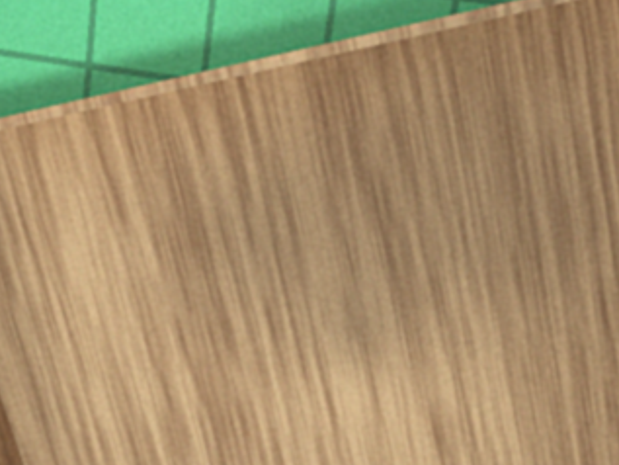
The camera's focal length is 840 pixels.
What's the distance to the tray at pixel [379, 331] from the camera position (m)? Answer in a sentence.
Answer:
I'd say 0.251 m.
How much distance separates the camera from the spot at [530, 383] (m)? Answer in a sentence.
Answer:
The camera is 0.252 m from the spot at [530, 383].
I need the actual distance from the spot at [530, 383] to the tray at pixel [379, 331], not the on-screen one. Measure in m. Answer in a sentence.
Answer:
They're about 0.048 m apart.
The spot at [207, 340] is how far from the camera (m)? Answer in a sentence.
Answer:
Its depth is about 0.254 m.
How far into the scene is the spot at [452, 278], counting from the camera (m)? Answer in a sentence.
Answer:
Its depth is about 0.246 m.
